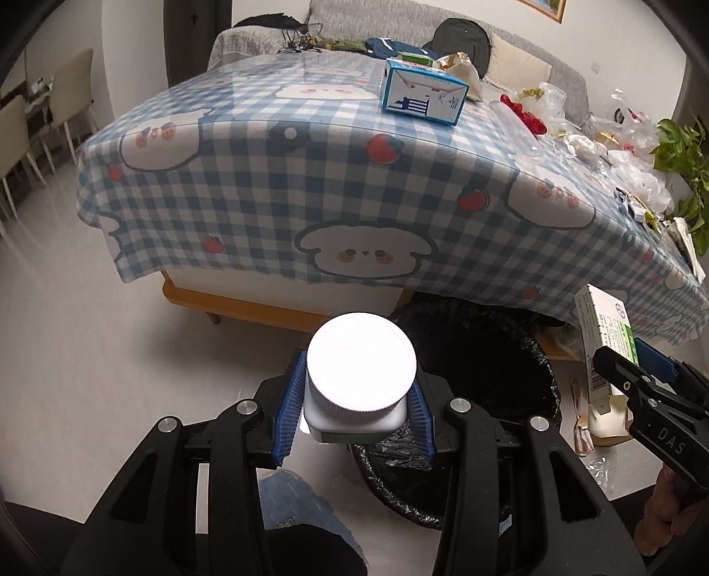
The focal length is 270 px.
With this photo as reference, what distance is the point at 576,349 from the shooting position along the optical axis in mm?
380

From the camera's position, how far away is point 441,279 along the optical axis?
0.270 metres

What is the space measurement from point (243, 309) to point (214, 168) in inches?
10.45

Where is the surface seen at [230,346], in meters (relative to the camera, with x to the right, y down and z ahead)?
(-0.260, 0.118, 0.533)

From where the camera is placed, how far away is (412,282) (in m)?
0.281

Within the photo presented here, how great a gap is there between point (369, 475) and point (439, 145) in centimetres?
27.6

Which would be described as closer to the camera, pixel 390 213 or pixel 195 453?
pixel 195 453

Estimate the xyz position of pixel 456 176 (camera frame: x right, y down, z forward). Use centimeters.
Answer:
(7.5, -8.2, 17.3)

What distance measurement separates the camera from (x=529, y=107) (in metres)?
0.279

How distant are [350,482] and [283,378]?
0.445 meters

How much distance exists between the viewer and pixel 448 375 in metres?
0.422

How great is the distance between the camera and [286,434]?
2.87 inches

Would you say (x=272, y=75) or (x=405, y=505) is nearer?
(x=405, y=505)

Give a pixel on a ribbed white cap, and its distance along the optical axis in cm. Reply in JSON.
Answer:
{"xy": [361, 361], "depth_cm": 8.6}

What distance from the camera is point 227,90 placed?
219mm

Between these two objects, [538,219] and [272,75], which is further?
[272,75]

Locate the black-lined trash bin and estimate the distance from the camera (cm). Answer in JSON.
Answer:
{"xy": [523, 354], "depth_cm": 31.5}

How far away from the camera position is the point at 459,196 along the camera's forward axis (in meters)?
0.187

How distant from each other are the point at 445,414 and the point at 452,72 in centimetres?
41.0
